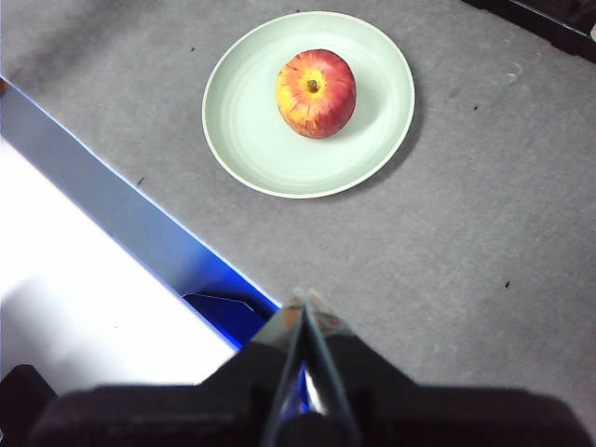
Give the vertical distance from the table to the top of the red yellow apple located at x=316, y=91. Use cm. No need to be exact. Its top is 7 cm up.
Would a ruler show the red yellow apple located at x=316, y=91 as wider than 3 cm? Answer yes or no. yes
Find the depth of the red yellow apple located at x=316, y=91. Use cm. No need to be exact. About 35 cm.
